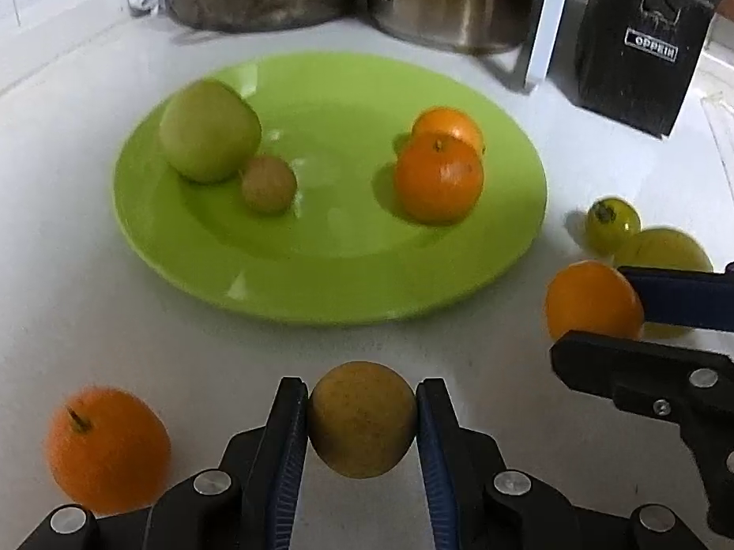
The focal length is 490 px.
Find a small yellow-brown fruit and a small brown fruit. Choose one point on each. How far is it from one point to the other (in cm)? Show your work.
Small yellow-brown fruit: pixel (362, 418), depth ~ 10.6 cm
Small brown fruit: pixel (268, 184), depth ~ 20.7 cm
Gap in the image plane ~ 8.1 cm
Depth gap = 20.7 - 10.6 = 10.1 cm
Total distance = sqrt(gap in the image plane**2 + depth gap**2) = sqrt(8.1**2 + 10.1**2) = 12.9 cm
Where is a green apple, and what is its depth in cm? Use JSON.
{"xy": [208, 131], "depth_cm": 20.8}
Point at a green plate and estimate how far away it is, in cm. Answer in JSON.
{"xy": [287, 276], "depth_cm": 18.8}
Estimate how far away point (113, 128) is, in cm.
27.9
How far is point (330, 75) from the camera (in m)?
0.303
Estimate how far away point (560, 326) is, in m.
0.139
